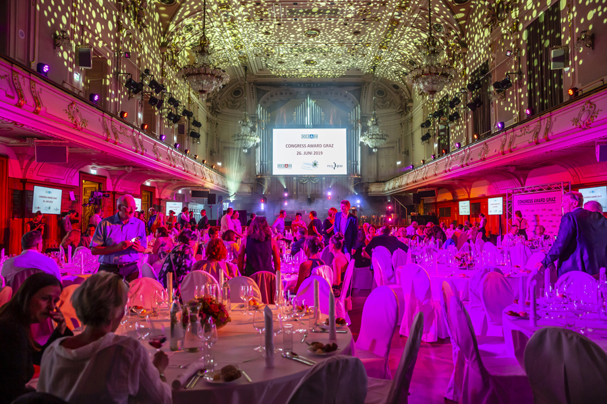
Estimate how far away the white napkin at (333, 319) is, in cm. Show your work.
Endpoints: (332, 290), (332, 342)
Actual size ≈ 29.5 cm
Size in the image = 342 - 290 = 52 px
Focal length ≈ 380 px
Distance from the camera = focal length × actual size / size in the image = 380 × 29.5 / 52 = 215.6 cm
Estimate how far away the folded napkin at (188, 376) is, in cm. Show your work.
Endpoints: (172, 387), (202, 361)
Actual size ≈ 17.3 cm
Size in the image = √((202 - 172)² + (387 - 361)²) = 40 px
Distance from the camera = focal length × actual size / size in the image = 380 × 17.3 / 40 = 164.3 cm
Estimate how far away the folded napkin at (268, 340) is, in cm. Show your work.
Endpoints: (268, 306), (270, 367)
Actual size ≈ 28.8 cm
Size in the image = √((270 - 268)² + (367 - 306)²) = 61 px
Distance from the camera = focal length × actual size / size in the image = 380 × 28.8 / 61 = 179.4 cm
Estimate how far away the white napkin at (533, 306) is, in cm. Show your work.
Endpoints: (532, 281), (533, 326)
Actual size ≈ 28.5 cm
Size in the image = √((533 - 532)² + (326 - 281)²) = 45 px
Distance from the camera = focal length × actual size / size in the image = 380 × 28.5 / 45 = 240.7 cm
